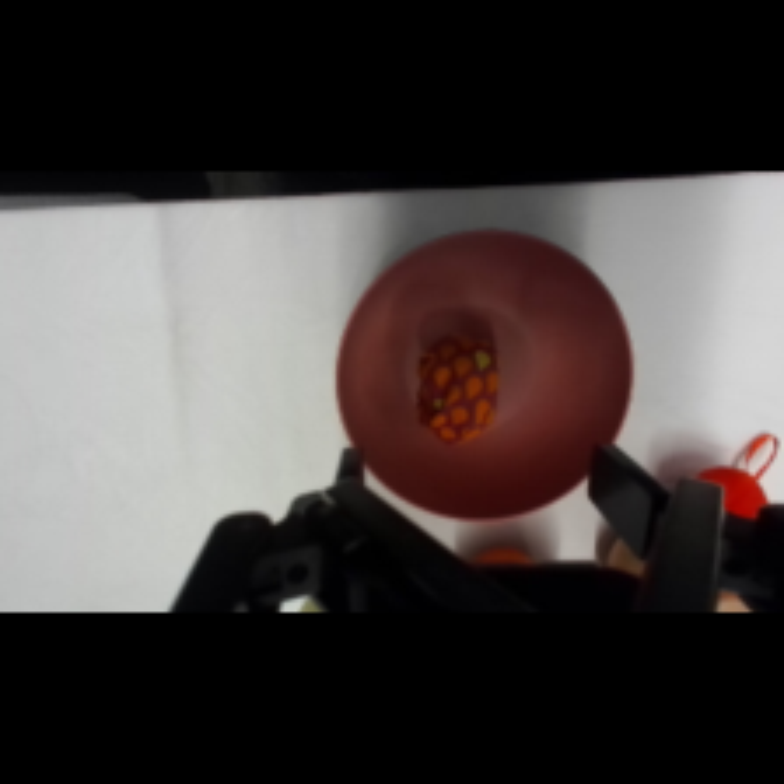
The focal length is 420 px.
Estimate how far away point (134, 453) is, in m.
0.332
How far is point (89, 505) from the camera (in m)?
0.341
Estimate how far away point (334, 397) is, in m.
0.317
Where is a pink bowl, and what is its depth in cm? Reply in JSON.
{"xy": [561, 337], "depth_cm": 28.6}
